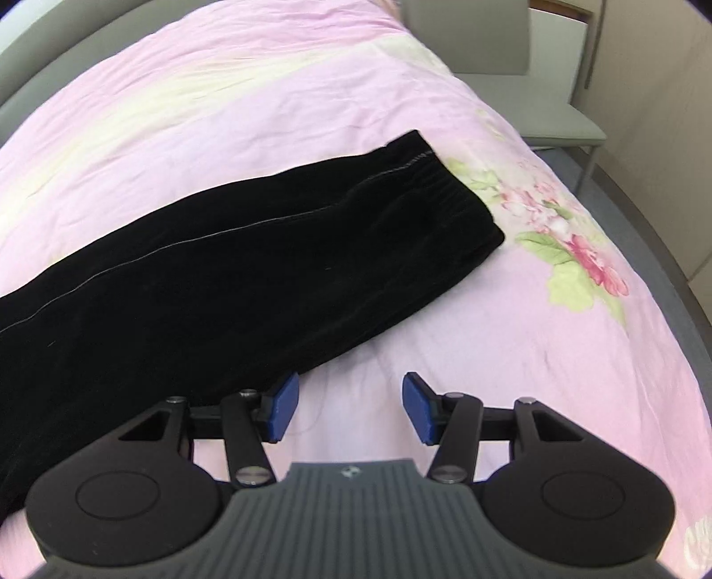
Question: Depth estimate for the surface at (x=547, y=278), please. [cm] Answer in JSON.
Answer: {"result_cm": 24.4}

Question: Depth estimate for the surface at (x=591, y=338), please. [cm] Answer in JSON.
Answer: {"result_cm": 21.0}

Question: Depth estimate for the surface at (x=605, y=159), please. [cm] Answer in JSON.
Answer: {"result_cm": 110.1}

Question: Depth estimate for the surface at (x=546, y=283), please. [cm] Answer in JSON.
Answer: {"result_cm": 24.1}

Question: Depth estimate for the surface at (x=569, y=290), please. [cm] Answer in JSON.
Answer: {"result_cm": 23.4}

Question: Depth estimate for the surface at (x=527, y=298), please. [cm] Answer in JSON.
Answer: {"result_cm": 23.9}

